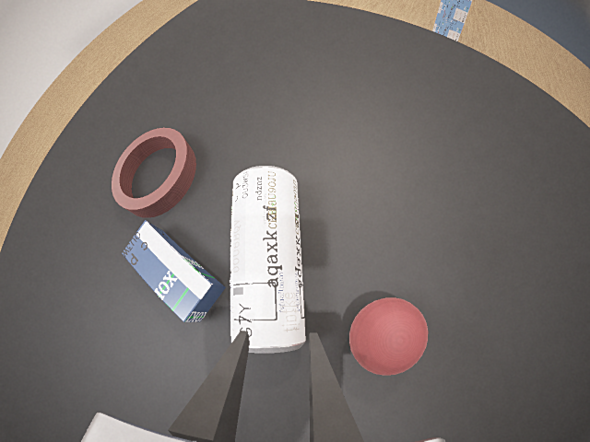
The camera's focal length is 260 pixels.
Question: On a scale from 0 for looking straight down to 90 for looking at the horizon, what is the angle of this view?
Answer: 20 degrees

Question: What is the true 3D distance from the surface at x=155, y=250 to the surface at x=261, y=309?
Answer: 11.1 cm

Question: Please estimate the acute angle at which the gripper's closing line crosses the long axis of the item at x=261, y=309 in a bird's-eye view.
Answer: 86 degrees

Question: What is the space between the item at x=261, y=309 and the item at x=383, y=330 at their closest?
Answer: 3.1 cm

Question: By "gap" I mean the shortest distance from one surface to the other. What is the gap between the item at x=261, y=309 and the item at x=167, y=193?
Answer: 6.2 cm

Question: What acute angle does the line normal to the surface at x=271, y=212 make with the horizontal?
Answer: 69 degrees

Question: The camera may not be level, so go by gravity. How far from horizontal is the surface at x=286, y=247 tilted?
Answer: 43 degrees

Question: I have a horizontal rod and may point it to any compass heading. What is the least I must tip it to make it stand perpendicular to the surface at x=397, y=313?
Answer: 52 degrees

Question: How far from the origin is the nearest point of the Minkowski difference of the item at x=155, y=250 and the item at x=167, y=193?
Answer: 1.8 cm

